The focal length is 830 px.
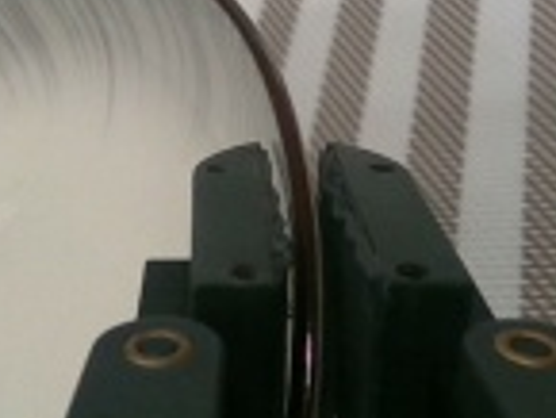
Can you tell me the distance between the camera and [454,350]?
7.8cm

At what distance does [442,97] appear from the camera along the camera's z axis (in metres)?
0.176

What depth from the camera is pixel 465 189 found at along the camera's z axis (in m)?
0.160

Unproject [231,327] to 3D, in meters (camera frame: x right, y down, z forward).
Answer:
(-0.005, 0.011, 0.080)

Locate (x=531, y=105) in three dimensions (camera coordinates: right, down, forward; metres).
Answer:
(0.049, -0.020, 0.165)

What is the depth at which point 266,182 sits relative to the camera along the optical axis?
0.101 metres

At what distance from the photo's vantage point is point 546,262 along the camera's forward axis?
0.476ft

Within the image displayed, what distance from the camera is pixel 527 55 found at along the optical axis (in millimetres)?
173

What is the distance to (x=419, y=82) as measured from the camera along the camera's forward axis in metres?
0.181

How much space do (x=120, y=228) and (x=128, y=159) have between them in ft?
0.051

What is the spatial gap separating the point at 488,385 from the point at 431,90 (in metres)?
0.116

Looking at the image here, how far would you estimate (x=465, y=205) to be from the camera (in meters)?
0.158

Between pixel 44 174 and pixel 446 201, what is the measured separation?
9.6cm

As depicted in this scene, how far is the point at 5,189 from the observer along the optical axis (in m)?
0.202

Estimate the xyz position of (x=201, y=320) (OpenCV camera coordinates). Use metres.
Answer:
(-0.007, 0.010, 0.080)

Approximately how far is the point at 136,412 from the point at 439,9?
0.148m
